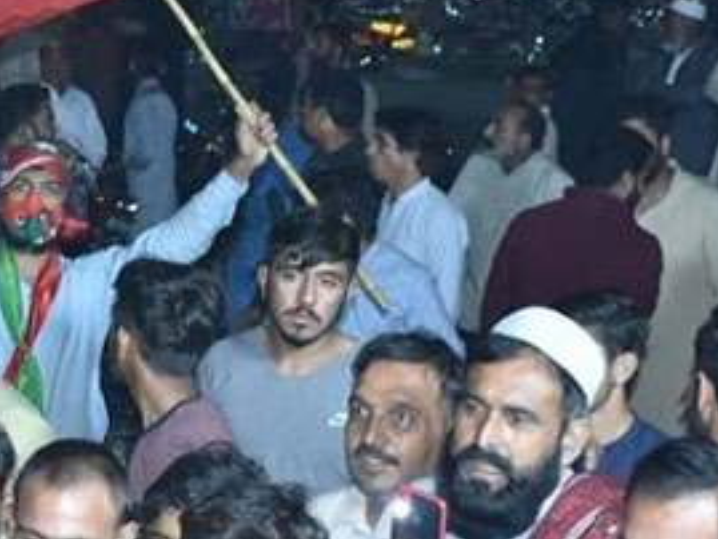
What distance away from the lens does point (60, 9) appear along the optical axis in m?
7.87

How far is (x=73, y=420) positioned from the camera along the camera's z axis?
808 centimetres

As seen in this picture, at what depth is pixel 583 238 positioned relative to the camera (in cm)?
930

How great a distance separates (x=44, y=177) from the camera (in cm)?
808

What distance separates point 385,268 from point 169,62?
6.87m

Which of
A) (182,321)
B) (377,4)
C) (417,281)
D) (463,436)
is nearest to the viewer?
(463,436)

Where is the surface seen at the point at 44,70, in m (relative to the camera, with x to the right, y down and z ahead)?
(-1.50, -0.95, 13.04)

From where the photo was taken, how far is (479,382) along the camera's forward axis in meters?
5.90

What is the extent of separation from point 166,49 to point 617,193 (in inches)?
229

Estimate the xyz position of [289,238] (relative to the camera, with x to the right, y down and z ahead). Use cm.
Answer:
(-19, -8, 748)

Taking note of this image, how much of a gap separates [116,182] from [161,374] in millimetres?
6011

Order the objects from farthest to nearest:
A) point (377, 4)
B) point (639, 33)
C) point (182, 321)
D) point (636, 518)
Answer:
point (377, 4) → point (639, 33) → point (182, 321) → point (636, 518)

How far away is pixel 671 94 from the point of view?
46.8ft

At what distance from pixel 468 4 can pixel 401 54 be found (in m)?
1.60

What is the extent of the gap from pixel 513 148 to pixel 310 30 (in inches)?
148

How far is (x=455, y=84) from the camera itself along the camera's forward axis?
24249 millimetres

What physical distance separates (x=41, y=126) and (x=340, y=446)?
3242mm

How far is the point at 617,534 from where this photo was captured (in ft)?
17.3

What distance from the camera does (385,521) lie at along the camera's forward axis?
5.72 metres

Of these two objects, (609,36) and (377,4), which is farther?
(377,4)

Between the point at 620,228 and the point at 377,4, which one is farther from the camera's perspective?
the point at 377,4

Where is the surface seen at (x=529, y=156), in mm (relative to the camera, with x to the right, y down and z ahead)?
(689, -458, 11158)

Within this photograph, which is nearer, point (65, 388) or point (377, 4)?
point (65, 388)
